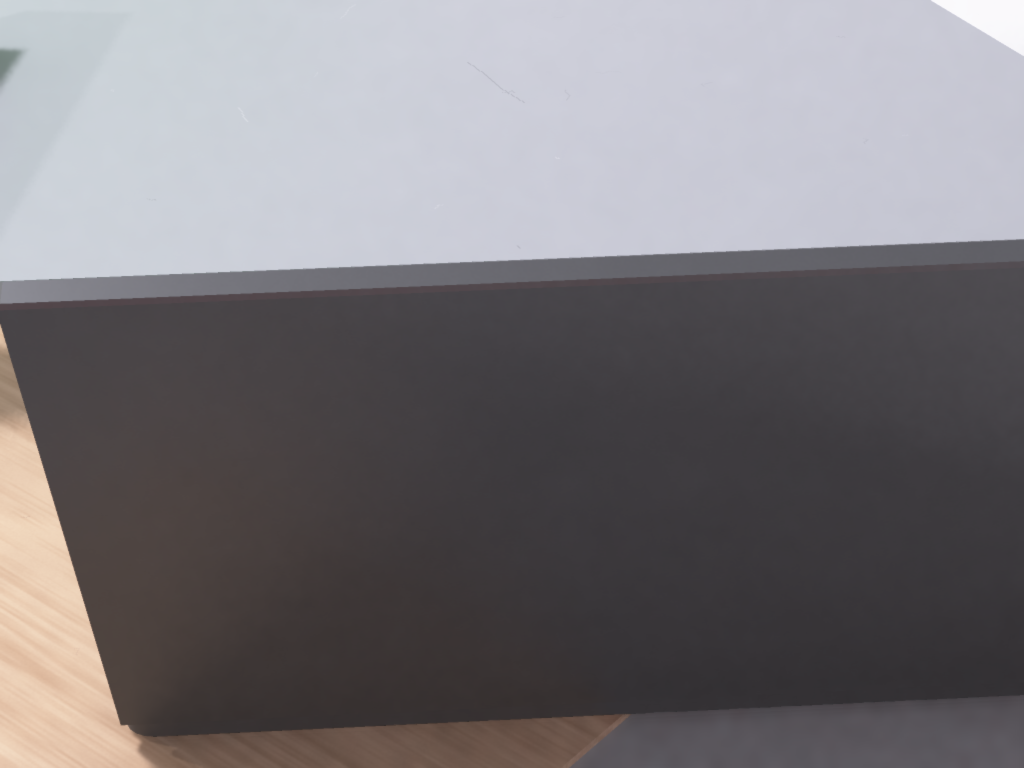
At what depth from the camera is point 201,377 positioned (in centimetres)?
49.4

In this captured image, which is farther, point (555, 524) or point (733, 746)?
point (733, 746)

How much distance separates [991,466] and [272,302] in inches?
7.25

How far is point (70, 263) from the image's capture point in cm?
86.0

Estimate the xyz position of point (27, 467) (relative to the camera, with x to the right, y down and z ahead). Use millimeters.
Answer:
(-162, 28, 741)

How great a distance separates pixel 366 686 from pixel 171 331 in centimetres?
16.5

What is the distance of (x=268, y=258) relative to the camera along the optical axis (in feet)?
2.824

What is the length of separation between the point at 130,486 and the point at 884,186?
18.02 inches

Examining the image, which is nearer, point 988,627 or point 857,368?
point 857,368

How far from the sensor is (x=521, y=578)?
57.0 cm

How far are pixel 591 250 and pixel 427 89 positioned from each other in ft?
0.530

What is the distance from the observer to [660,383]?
50.5 cm

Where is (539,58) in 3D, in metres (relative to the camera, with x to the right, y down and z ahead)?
(0.013, -0.148, 1.010)

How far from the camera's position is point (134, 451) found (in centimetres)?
51.5

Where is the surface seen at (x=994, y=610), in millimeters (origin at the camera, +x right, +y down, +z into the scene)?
(130, 61, 596)

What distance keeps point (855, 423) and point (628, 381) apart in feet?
0.191

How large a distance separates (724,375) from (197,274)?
0.121 m

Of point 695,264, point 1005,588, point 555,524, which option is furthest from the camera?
point 1005,588

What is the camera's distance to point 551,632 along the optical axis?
593 millimetres

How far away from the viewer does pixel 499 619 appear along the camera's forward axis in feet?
1.922

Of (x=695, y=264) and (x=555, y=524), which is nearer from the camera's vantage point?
(x=695, y=264)

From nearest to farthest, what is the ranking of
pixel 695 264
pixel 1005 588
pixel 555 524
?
pixel 695 264 < pixel 555 524 < pixel 1005 588

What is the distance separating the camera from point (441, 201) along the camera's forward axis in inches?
35.32
